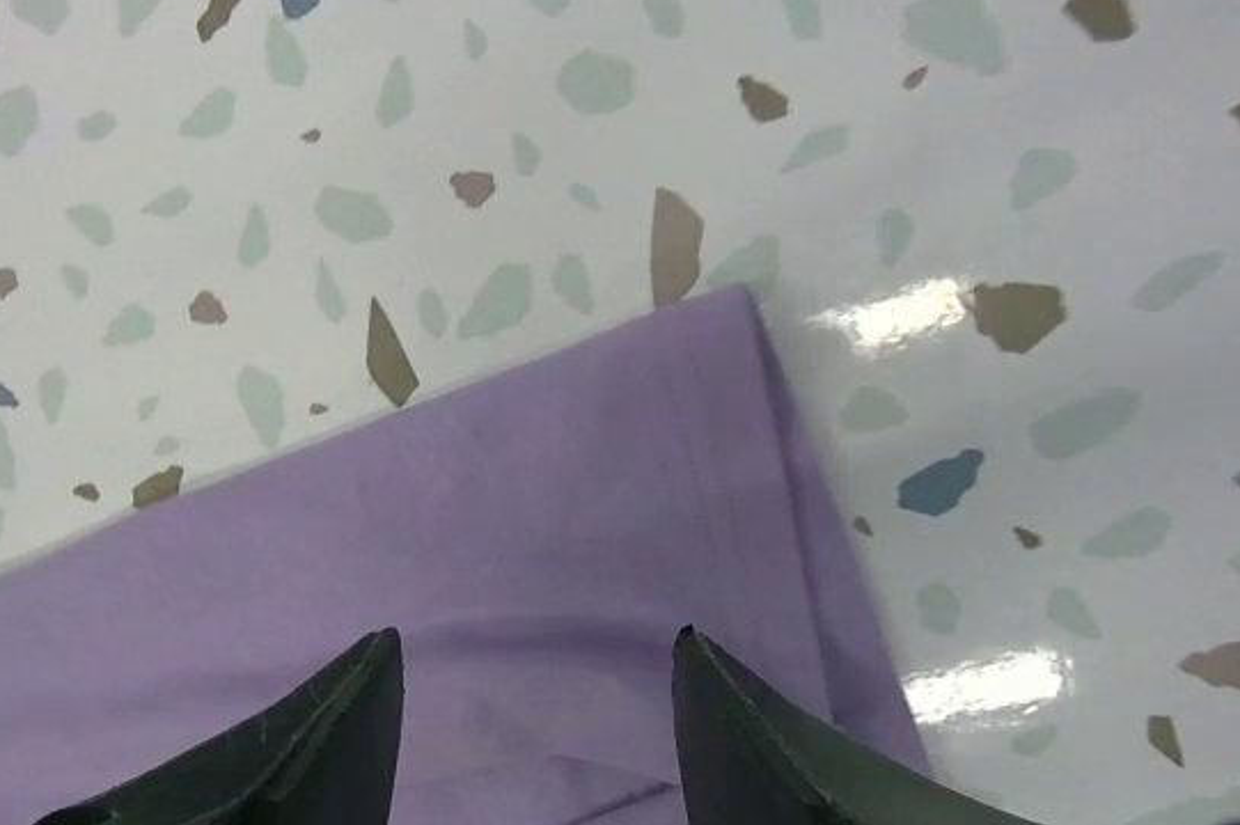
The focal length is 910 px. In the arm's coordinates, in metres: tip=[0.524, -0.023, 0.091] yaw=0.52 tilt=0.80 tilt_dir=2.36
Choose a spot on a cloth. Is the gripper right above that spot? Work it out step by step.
Cloth: pixel (620, 491)
Where the gripper would land: (617, 586)
Offset right in the image ≈ 0.000 m
Offset up in the image ≈ 0.023 m
Image right, in the arm's axes = (cos(yaw), sin(yaw)) = (cos(0.52), sin(0.52)) = (0.868, 0.497)
Image up, in the arm's axes = (-sin(yaw), cos(yaw)) = (-0.497, 0.868)
Move = offset right · image right + offset up · image up = 0.000 · (0.868, 0.497) + 0.023 · (-0.497, 0.868) = (-0.011, 0.020) m
Goal = tip + move = (0.524, -0.023) + (-0.011, 0.020) = (0.513, -0.003) m
Length of the move = √((-0.011)² + 0.020²) = 0.023 m
Lined up (within 0.02 m)? 0.023 ≥ 0.02, so no
